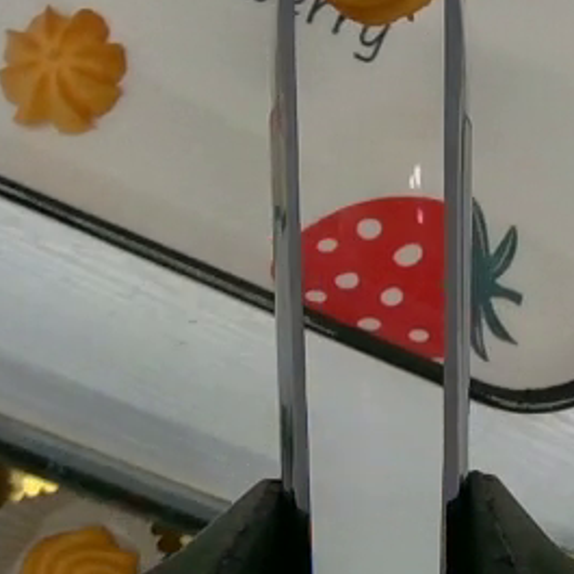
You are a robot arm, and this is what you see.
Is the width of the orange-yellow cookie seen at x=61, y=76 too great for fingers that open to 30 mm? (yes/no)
yes
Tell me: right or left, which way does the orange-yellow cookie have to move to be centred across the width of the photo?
right
